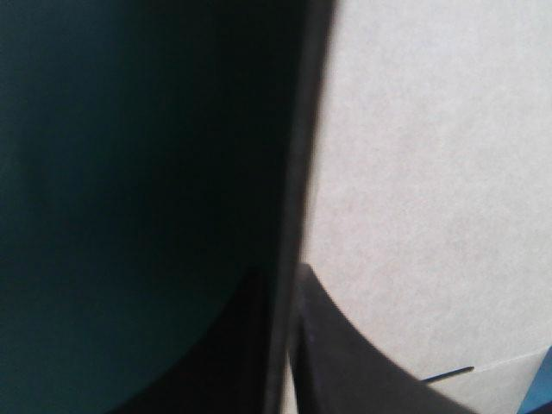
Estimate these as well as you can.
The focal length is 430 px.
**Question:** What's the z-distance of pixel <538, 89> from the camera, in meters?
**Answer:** 0.17 meters

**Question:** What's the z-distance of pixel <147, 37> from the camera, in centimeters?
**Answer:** 11 centimeters

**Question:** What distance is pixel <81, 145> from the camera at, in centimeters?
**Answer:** 11 centimeters

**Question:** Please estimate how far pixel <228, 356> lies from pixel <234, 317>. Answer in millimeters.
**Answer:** 14 millimeters

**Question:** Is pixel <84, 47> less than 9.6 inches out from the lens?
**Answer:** yes

